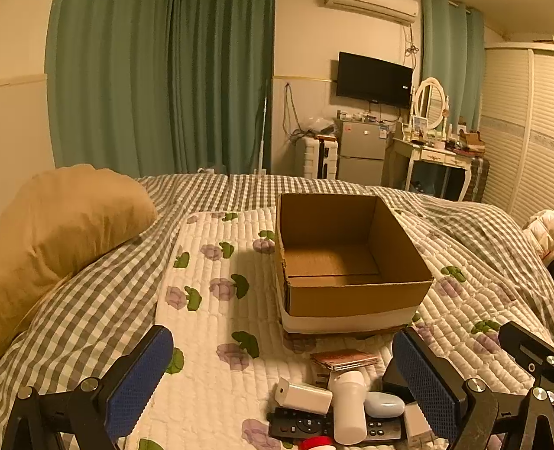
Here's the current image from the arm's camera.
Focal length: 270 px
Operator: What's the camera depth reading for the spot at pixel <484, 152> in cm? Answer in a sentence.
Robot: The camera is separated from the spot at pixel <484, 152> by 194.3 cm.
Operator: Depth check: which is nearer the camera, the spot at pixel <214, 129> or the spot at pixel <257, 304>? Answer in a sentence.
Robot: Of the spot at pixel <257, 304> and the spot at pixel <214, 129>, the one nearer the lens is the spot at pixel <257, 304>.
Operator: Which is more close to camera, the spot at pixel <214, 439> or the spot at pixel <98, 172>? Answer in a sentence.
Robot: Between the spot at pixel <214, 439> and the spot at pixel <98, 172>, the one that comes first in depth is the spot at pixel <214, 439>.
